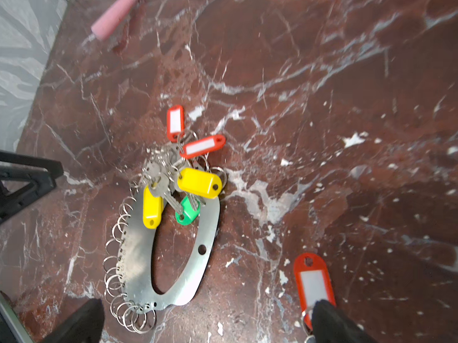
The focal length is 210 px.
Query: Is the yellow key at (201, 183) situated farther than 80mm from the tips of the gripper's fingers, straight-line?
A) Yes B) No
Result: A
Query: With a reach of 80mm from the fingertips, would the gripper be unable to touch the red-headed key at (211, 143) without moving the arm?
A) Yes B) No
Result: A
